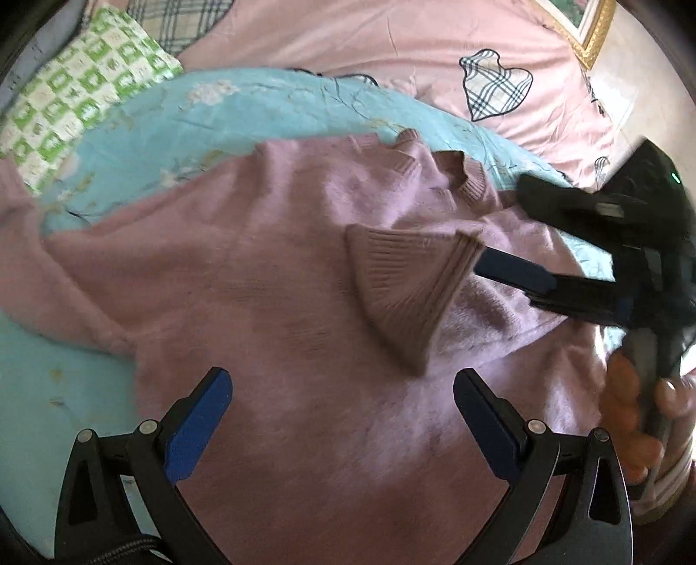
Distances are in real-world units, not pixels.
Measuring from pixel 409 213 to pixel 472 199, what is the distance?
0.105 m

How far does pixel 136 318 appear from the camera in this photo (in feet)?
0.425

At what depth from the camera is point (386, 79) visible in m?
0.360

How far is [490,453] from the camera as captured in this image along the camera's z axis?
0.223ft

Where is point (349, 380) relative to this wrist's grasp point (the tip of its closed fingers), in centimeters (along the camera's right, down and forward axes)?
(0.4, 1.5, 1.6)

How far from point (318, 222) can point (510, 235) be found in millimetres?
220

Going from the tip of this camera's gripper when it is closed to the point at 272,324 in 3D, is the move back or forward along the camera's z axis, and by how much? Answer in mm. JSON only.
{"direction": "forward", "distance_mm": 22}

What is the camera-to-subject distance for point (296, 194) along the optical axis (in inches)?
7.77

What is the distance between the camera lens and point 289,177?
0.682ft

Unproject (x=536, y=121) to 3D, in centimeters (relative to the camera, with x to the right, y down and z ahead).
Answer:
(43.8, -38.9, 39.6)

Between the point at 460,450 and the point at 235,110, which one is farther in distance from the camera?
the point at 235,110

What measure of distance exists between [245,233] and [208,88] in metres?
0.318

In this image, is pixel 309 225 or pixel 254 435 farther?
pixel 309 225

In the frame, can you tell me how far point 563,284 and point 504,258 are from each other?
0.040 m

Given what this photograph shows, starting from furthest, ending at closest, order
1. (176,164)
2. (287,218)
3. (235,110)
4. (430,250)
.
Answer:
(235,110) > (176,164) > (287,218) > (430,250)

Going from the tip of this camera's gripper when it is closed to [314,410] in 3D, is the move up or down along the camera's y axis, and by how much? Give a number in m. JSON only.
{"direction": "down", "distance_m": 0.029}

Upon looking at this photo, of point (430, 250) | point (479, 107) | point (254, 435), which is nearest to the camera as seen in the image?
point (254, 435)

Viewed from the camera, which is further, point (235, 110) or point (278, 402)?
point (235, 110)

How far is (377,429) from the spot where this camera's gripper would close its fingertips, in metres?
0.046

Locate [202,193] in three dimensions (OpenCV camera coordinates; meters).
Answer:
(-0.112, -0.079, 0.183)

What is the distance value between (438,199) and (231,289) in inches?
8.63

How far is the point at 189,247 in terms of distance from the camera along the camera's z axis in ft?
0.502

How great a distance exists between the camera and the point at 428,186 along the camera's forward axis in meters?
0.261

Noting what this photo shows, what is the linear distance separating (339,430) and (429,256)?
106 mm

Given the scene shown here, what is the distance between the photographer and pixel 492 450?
0.220 ft

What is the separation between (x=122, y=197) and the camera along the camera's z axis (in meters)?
0.189

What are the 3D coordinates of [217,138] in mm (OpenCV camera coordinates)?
(-144, -176, 247)
